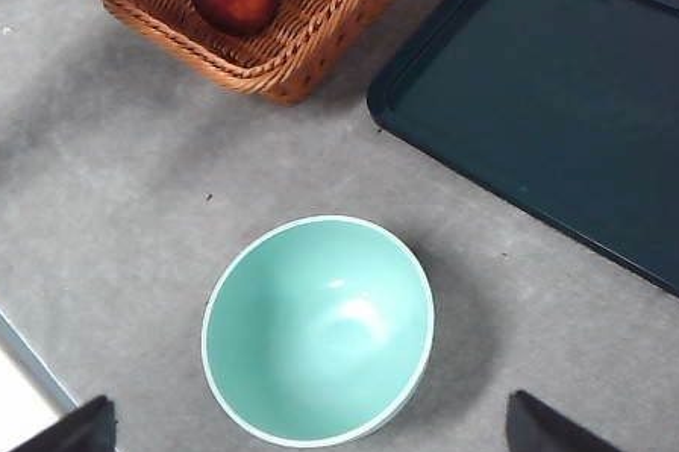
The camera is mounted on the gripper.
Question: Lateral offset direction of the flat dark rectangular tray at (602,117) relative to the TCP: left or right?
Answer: right

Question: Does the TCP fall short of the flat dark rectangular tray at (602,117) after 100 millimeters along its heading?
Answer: yes

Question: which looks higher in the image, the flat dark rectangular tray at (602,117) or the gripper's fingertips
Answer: the flat dark rectangular tray at (602,117)

